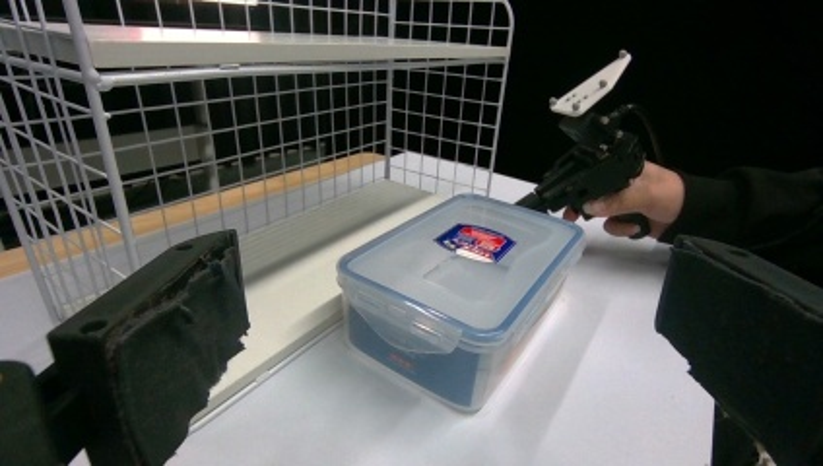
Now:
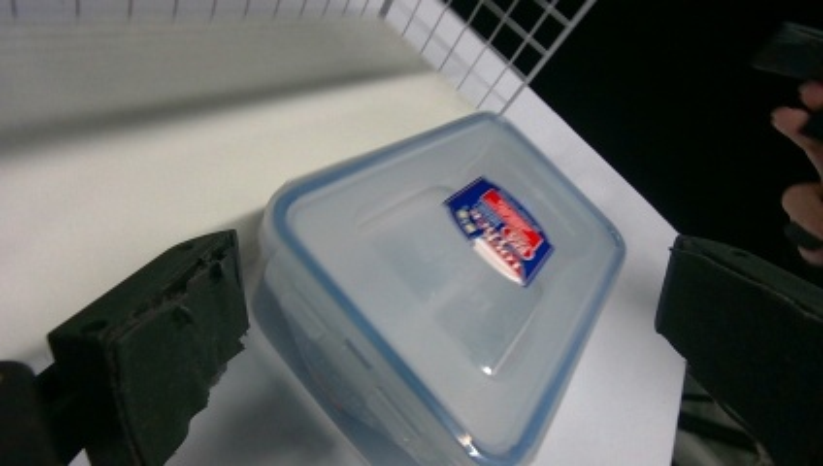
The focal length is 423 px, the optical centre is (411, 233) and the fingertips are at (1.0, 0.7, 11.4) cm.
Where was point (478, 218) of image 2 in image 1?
[457, 241]
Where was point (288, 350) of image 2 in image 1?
[372, 346]
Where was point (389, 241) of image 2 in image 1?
[405, 262]
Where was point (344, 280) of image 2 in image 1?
[383, 281]
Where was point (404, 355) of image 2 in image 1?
[424, 302]
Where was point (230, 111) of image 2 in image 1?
[310, 255]
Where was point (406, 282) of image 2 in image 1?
[418, 275]
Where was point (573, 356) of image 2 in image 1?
[540, 286]
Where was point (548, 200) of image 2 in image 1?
[509, 222]
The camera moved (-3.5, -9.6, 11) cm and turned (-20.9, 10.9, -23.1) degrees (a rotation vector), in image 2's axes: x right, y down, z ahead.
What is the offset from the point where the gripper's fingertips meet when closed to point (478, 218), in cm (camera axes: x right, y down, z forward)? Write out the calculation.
Same point in image 1: (457, 241)
Lens distortion: small
Corrected for the turn = (457, 241) rotated by (20.9, -10.9, 23.1) degrees = (403, 87)
Disparity in y = 87 - 218 = -131 px
Pixels from centre = 87 - 233 = -146 px
Depth = (focal length * move down - pixels from centre * move ahead) / disparity = (423 * (-9.6) - (-146) * 11) / (-131) = (-4060.8 - (-1606)) / (-131) = -2454.8 / (-131) = 18.7 cm
Right of the camera = (x - centre x) * depth / focal length = (478 - 411) * 18.7 / 423 = 3.0 cm
Down from the camera = (y - centre y) * depth / focal length = (218 - 233) * 18.7 / 423 = -0.7 cm
From the fingertips = (right, down, depth) - fingertips = (3.0, -0.7, 18.7) - (1.0, 0.7, 11.4) = (2.0, -1.4, 7.3) cm
Between the fingers? no
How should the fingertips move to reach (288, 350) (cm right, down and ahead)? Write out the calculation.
Same point in image 1: (372, 346)
Lens distortion: small
Corrected for the turn = (372, 346) rotated by (20.9, -10.9, 23.1) degrees = (280, 153)
Disparity in y = 153 - 350 = -197 px
Pixels from centre = 153 - 233 = -80 px
Depth = (focal length * move down - pixels from centre * move ahead) / disparity = (423 * (-9.6) - (-80) * 11) / (-197) = (-4060.8 - (-880)) / (-197) = -3180.8 / (-197) = 16.1 cm
Right of the camera = (x - centre x) * depth / focal length = (288 - 411) * 16.1 / 423 = -4.7 cm
Down from the camera = (y - centre y) * depth / focal length = (350 - 233) * 16.1 / 423 = 4.5 cm
From the fingertips = (right, down, depth) - fingertips = (-4.7, 4.5, 16.1) - (1.0, 0.7, 11.4) = (-5.7, 3.8, 4.7) cm
Between the fingers? no
